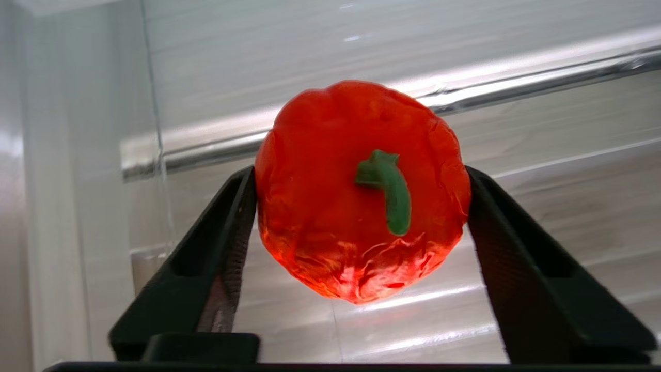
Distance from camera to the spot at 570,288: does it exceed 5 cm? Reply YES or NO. YES.
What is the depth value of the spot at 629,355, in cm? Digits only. 6.4
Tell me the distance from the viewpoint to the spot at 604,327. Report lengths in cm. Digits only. 6.6
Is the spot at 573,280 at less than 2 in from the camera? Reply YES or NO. NO.
